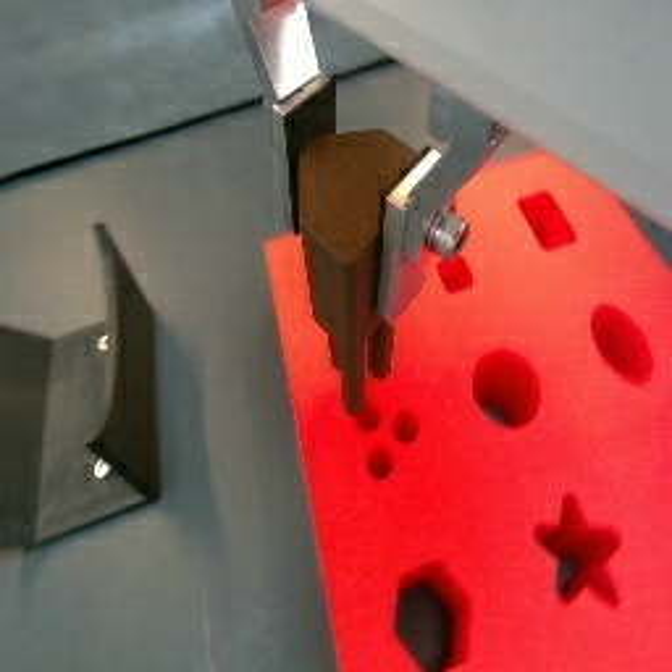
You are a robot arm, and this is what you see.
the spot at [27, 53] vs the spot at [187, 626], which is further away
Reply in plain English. My answer is the spot at [27, 53].
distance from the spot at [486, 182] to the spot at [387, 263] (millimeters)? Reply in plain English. Approximately 191 mm.
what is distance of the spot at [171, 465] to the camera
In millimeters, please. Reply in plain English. Estimated at 269 mm.
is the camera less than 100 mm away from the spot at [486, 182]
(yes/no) no
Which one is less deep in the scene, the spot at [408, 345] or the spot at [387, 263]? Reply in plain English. I'd say the spot at [387, 263].
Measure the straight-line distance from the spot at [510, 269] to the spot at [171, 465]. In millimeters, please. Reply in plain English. 235 mm or so.
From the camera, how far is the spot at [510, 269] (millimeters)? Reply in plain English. Close to 249 mm.
